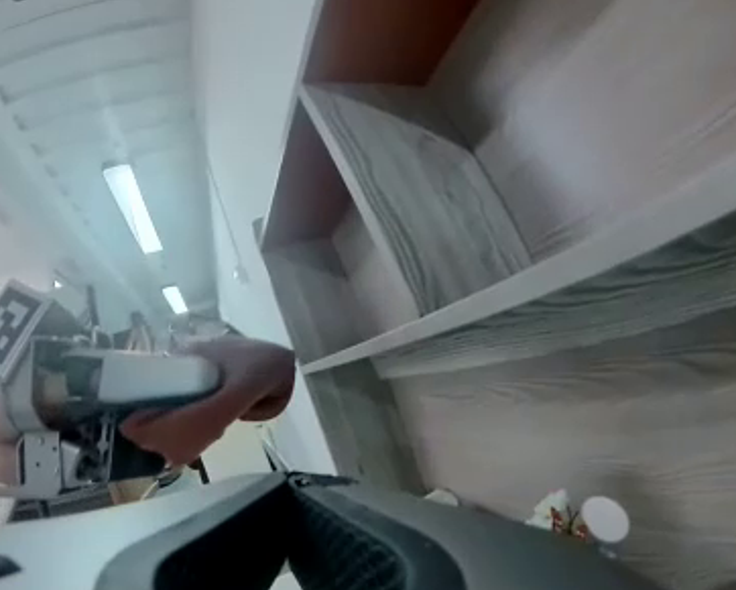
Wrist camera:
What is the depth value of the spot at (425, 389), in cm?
41.9 centimetres

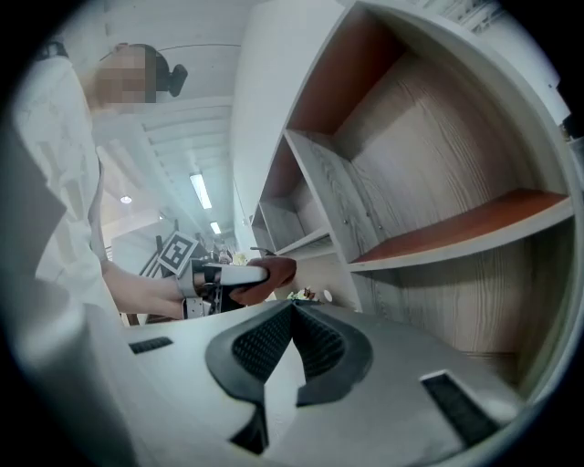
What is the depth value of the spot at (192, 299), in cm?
17.2 centimetres

